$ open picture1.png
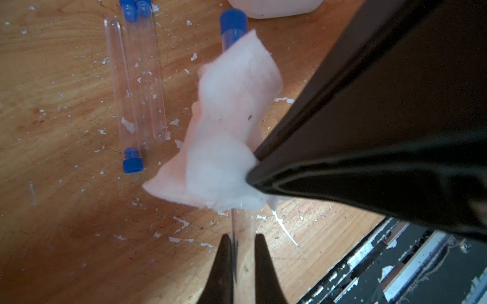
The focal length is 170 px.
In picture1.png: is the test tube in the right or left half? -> left
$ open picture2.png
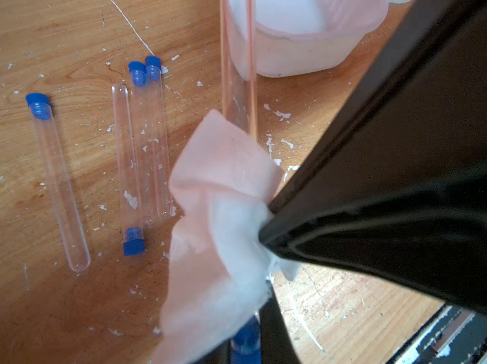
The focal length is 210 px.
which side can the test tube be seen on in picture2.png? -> left
